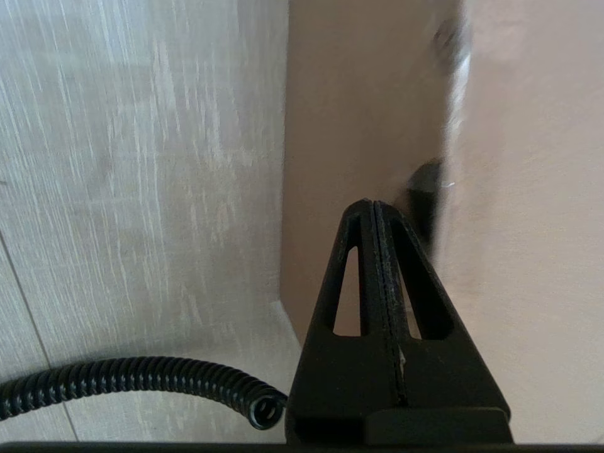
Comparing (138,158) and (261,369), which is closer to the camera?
(138,158)

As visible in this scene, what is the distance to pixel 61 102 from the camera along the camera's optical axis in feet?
0.699

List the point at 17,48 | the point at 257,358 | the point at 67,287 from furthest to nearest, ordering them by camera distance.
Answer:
the point at 257,358
the point at 67,287
the point at 17,48

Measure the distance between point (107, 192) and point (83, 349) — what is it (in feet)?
0.404

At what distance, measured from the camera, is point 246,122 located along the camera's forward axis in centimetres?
24.8

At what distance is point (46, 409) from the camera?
1.007ft

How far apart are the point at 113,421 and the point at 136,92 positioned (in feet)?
0.867

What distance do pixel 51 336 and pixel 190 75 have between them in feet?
0.641

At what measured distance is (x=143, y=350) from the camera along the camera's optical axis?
12.25 inches

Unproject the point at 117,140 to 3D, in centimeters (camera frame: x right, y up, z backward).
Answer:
(-10.1, 4.7, -23.2)

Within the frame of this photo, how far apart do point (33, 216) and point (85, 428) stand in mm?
190

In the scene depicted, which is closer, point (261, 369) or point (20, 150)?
point (20, 150)

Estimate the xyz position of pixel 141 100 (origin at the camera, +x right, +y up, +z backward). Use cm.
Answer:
(-8.6, 6.8, -22.5)

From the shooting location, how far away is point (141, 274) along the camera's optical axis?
280 millimetres

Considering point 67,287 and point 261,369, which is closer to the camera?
point 67,287

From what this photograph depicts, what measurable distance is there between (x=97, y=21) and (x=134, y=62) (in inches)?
0.89

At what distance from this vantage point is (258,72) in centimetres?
23.6

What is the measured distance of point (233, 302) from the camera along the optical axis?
31.4 cm

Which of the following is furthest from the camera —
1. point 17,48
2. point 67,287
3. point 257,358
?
point 257,358

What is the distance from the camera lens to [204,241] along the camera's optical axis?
28.1cm

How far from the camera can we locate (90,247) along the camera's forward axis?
0.258 metres

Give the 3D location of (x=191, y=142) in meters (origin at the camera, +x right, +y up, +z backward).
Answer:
(-0.064, 0.049, -0.244)

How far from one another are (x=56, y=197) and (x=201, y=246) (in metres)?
0.088
